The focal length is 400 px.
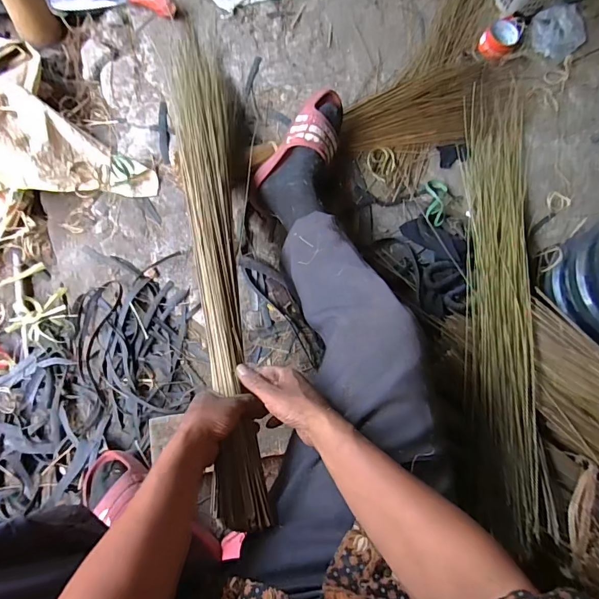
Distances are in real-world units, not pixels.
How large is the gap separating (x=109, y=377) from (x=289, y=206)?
0.460m

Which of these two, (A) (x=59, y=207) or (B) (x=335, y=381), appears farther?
(A) (x=59, y=207)

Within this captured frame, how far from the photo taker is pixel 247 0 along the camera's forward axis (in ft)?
3.046

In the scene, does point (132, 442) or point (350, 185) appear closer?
point (132, 442)

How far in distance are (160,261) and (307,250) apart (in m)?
0.306

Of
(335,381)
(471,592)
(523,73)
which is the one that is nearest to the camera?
(471,592)

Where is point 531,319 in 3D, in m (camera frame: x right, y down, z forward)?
(0.427, 0.038, 0.744)

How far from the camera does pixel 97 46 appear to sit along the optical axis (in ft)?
2.856

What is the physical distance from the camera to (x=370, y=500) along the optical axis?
0.407 meters

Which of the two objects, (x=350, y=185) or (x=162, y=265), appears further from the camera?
(x=350, y=185)

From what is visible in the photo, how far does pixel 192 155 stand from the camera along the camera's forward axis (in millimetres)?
719

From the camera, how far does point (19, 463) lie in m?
0.757

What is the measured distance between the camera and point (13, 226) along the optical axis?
2.665ft

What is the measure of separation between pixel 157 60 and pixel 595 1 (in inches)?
42.93

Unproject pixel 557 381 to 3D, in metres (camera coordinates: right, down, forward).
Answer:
(0.453, 0.145, 0.708)

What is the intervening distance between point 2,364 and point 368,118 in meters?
0.908

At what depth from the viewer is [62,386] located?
2.502 feet

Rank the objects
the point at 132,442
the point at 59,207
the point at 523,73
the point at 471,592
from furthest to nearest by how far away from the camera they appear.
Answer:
the point at 523,73 → the point at 59,207 → the point at 132,442 → the point at 471,592

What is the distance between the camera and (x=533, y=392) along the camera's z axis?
2.207 ft

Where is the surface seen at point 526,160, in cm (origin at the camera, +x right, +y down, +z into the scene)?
(52.0, -31.9, 93.1)

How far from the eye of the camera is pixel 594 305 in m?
0.733

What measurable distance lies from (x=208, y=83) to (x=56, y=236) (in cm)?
44.3

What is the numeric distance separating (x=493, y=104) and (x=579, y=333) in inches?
22.09
